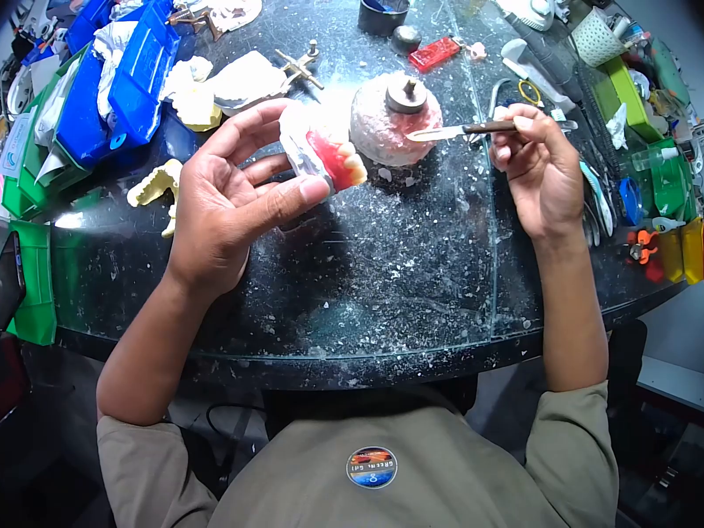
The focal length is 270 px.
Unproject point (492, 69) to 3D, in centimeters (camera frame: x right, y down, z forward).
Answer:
(17.3, -23.6, 23.3)

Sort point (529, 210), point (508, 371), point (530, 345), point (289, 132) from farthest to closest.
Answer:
point (508, 371) → point (530, 345) → point (529, 210) → point (289, 132)

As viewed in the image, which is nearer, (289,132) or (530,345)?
(289,132)

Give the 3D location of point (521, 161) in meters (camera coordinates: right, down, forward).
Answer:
(0.156, -0.093, 0.200)

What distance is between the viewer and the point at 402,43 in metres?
0.20

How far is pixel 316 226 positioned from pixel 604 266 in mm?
386

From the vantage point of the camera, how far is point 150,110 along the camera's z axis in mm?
187

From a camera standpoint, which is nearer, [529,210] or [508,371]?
[529,210]

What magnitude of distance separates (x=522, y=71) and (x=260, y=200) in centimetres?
35.1

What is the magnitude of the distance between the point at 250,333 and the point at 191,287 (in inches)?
3.57

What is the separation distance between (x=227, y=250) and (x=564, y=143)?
0.756ft

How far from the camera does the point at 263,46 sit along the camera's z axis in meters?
0.21

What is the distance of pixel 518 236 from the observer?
239 millimetres

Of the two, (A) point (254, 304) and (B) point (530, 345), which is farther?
(B) point (530, 345)

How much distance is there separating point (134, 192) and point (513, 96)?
1.395ft

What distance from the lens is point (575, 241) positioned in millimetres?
164

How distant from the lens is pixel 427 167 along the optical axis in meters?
0.23

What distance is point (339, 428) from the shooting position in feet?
0.90

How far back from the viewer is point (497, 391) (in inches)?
43.54

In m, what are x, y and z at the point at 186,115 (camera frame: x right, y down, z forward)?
(-0.152, -0.136, 0.187)

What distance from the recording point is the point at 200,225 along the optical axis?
13.1cm

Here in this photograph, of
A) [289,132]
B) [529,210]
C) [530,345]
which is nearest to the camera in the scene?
[289,132]

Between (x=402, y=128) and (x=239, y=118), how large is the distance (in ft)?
0.37
